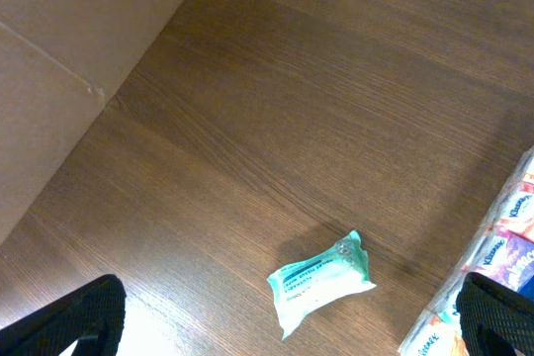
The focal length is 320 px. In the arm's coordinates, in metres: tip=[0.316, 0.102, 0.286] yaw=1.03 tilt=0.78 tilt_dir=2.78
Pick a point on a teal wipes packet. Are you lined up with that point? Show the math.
Teal wipes packet: at (311, 282)
Going straight down, the gripper lands at: (346, 284)
Gap right in the picture ≈ -0.037 m
Gap up in the picture ≈ 0.002 m
Picture right, in the arm's axes = (cos(yaw), sin(yaw)) = (cos(1.03), sin(1.03)) = (0.515, 0.857)
Picture up, in the arm's axes = (-sin(yaw), cos(yaw)) = (-0.857, 0.515)
Move = gap right · picture right + gap up · picture up = -0.037 · (0.515, 0.857) + 0.002 · (-0.857, 0.515) = (-0.021, -0.031) m
New position = tip + move = (0.316, 0.102) + (-0.021, -0.031) = (0.295, 0.071) m
Distance to move = √((-0.021)² + (-0.031)²) = 0.037 m
Lined up (within 0.02 m)? 0.037 ≥ 0.02, so no
